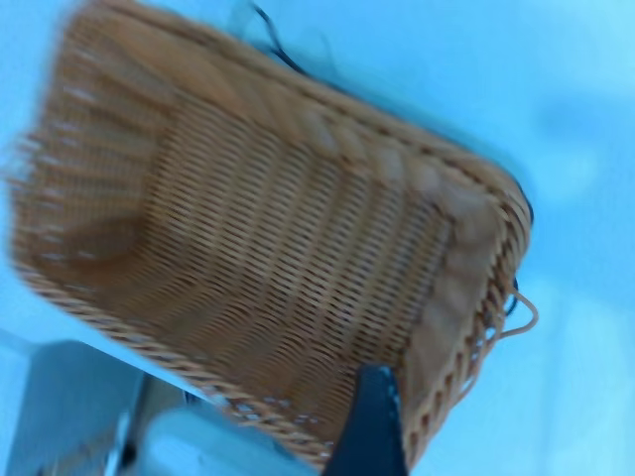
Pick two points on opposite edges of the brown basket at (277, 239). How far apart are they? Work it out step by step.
Actual size ≈ 20.8 cm
Edges: (192, 383), (338, 91)
Size in pixels = √((338 − 192)² + (383 − 91)²) = 326 px
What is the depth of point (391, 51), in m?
0.417
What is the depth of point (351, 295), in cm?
44.1
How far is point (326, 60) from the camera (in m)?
0.435
